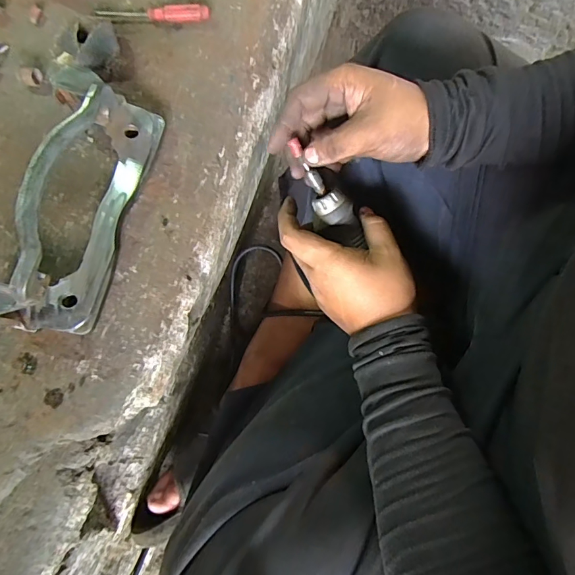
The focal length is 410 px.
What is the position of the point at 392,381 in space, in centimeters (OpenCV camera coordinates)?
(7.3, 6.4, 27.7)

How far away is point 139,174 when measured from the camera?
1.097 ft

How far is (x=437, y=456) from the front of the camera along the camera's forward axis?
0.812ft

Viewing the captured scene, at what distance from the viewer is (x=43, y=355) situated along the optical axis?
1.076 feet

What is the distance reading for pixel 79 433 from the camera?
319 mm

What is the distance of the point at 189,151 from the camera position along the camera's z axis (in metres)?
0.352

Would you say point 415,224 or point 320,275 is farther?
point 415,224

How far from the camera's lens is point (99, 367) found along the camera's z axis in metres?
0.322

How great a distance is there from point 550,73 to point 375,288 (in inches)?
7.43

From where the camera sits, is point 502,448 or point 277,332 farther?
point 277,332

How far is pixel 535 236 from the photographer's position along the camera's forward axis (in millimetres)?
313

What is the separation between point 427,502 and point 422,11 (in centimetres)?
37.5

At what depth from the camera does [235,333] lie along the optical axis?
0.552 meters

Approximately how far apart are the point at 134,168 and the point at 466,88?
254 millimetres

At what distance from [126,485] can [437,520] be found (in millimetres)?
314

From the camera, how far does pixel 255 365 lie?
0.458m

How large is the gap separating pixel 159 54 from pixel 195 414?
0.394m

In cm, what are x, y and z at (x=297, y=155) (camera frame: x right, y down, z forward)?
(0.9, -10.0, 30.9)

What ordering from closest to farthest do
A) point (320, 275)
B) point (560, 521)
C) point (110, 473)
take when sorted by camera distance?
point (560, 521)
point (320, 275)
point (110, 473)

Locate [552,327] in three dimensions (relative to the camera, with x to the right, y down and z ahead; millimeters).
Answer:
(161, 24, 235)

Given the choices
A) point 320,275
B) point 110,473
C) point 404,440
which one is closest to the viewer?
point 404,440

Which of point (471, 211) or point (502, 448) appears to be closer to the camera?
point (502, 448)

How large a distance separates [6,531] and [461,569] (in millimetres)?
310
